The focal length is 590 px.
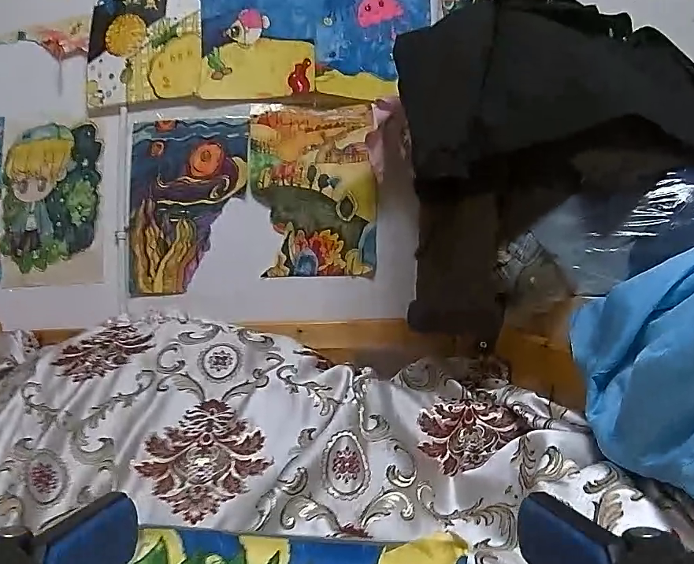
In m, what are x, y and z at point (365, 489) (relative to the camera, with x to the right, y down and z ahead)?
(0.023, 0.247, 0.673)

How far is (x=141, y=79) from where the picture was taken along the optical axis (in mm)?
1196

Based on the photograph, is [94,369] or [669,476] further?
[94,369]

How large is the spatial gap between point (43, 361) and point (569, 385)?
79.7 cm

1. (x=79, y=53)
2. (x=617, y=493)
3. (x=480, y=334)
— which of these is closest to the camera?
(x=617, y=493)

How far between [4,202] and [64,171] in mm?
166

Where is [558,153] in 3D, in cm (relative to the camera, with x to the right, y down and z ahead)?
(30.1, -18.9, 79.3)

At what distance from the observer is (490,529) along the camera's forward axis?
1.961ft

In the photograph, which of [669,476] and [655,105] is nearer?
[669,476]

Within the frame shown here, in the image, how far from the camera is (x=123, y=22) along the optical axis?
1189mm

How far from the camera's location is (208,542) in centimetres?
57.9

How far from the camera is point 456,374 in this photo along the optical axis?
967 mm

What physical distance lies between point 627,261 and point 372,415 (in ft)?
1.410

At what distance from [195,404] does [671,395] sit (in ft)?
1.939

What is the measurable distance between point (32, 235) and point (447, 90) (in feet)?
3.070

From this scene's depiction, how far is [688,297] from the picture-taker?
22.41 inches

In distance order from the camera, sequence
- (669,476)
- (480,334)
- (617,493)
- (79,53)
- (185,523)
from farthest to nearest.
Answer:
(79,53)
(480,334)
(185,523)
(617,493)
(669,476)

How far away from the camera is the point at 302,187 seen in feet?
4.045

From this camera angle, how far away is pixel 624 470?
0.516 meters

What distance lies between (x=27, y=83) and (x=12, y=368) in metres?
0.672

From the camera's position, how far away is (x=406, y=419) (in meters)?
0.777

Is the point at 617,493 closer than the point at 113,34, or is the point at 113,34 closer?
the point at 617,493

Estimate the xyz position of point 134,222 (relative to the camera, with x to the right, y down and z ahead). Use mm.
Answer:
(-454, -136, 1208)
